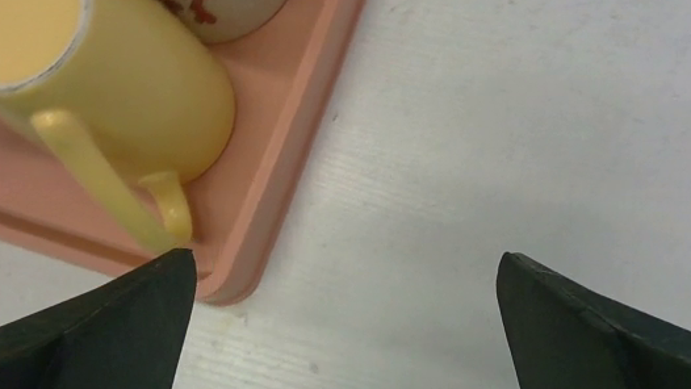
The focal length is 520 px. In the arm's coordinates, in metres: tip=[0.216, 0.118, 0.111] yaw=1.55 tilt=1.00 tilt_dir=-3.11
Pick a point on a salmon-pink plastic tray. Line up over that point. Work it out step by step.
Salmon-pink plastic tray: at (4, 188)
Going straight down, the gripper lands at: (368, 266)
Error right in the picture ≈ -0.193 m
Error up in the picture ≈ 0.040 m
Picture right, in the arm's axes = (cos(yaw), sin(yaw)) = (cos(1.55), sin(1.55)) = (0.021, 1.000)
Picture up, in the arm's axes = (-sin(yaw), cos(yaw)) = (-1.000, 0.021)
Move = error right × picture right + error up × picture up = -0.193 × (0.021, 1.000) + 0.040 × (-1.000, 0.021) = (-0.044, -0.192) m
Target = tip + move = (0.216, 0.118) + (-0.044, -0.192) = (0.172, -0.074) m
Distance to move = √((-0.044)² + (-0.192)²) = 0.197 m
Lined up before the move (within 0.02 m)? 0.197 ≥ 0.02, so no
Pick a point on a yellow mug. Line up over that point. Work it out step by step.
Yellow mug: at (57, 42)
Going straight down, the gripper lands at: (368, 266)
Error right in the picture ≈ -0.092 m
Error up in the picture ≈ 0.070 m
Picture right, in the arm's axes = (cos(yaw), sin(yaw)) = (cos(1.55), sin(1.55)) = (0.021, 1.000)
Picture up, in the arm's axes = (-sin(yaw), cos(yaw)) = (-1.000, 0.021)
Move = error right × picture right + error up × picture up = -0.092 × (0.021, 1.000) + 0.070 × (-1.000, 0.021) = (-0.072, -0.091) m
Target = tip + move = (0.216, 0.118) + (-0.072, -0.091) = (0.144, 0.027) m
Distance to move = √((-0.072)² + (-0.091)²) = 0.116 m
Lined up before the move (within 0.02 m)? 0.116 ≥ 0.02, so no
